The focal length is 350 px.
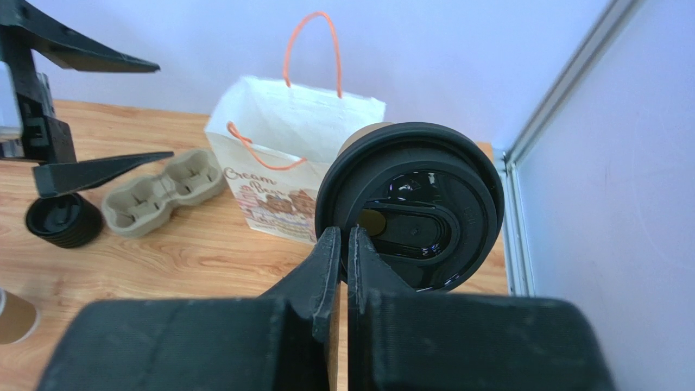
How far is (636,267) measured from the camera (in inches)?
17.21

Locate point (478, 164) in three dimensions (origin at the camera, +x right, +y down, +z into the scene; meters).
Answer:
(0.059, -0.013, 0.153)

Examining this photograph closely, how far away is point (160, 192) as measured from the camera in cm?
62.8

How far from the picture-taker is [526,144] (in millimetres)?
731

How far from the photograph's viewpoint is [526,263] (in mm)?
674

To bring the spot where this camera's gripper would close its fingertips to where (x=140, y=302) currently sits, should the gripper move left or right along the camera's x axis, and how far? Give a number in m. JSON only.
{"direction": "left", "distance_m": 0.019}

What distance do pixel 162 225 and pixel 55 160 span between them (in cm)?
43.0

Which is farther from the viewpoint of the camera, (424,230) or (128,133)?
(128,133)

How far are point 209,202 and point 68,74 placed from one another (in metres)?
0.440

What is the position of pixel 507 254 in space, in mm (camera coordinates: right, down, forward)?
(312, 114, 662)

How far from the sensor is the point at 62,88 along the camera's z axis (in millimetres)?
794

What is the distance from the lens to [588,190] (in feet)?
1.765

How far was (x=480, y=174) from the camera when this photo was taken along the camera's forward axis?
156mm

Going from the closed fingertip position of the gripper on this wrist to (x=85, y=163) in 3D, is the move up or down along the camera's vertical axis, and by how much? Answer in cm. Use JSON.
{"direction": "up", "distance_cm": 4.0}

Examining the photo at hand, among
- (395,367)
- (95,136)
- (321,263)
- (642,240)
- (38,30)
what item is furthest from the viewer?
(95,136)

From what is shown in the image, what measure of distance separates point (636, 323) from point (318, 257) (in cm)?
51.5

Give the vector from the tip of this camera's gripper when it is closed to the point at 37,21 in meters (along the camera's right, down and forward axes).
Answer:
(-0.207, -0.134, 0.086)

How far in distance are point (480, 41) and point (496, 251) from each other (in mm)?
369

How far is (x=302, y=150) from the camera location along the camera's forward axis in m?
0.594

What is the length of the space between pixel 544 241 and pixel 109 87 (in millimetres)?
961

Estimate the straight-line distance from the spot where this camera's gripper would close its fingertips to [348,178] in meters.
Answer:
0.024

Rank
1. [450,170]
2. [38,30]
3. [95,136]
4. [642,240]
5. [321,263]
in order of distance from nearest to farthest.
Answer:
[321,263] < [450,170] < [38,30] < [642,240] < [95,136]

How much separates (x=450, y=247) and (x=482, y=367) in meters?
0.134

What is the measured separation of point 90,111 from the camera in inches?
31.87

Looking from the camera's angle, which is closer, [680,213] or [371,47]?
[680,213]

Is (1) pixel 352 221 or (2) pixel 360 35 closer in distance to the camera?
(1) pixel 352 221

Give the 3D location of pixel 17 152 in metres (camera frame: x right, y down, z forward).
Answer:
(-0.217, -0.027, 0.230)
